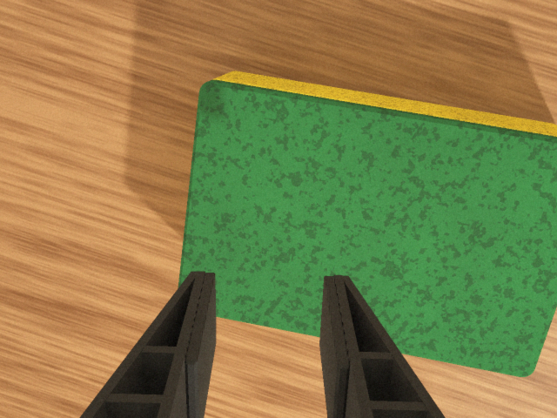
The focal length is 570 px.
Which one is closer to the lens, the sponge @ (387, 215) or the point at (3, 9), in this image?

the sponge @ (387, 215)

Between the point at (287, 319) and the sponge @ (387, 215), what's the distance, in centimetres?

roughly 4.4 centimetres

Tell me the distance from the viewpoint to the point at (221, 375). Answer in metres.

roughly 0.227 metres

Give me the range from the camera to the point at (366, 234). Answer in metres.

roughly 0.162 metres

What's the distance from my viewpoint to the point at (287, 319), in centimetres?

roughly 17.3 centimetres

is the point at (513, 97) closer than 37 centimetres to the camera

yes

